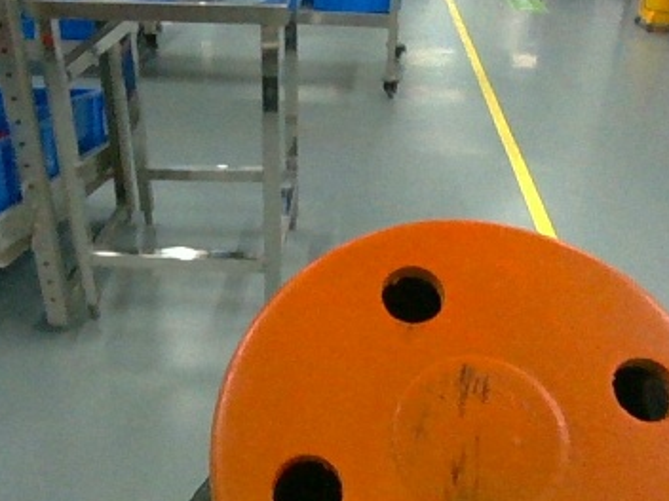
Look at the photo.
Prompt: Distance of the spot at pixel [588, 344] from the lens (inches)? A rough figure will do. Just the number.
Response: 3

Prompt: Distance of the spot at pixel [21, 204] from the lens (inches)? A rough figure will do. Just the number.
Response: 67

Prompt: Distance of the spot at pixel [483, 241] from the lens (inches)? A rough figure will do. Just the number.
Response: 3

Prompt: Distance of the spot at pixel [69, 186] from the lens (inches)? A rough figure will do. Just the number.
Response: 69

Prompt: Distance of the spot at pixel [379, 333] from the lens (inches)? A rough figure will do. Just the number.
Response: 3

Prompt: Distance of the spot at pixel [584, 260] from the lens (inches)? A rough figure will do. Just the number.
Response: 3

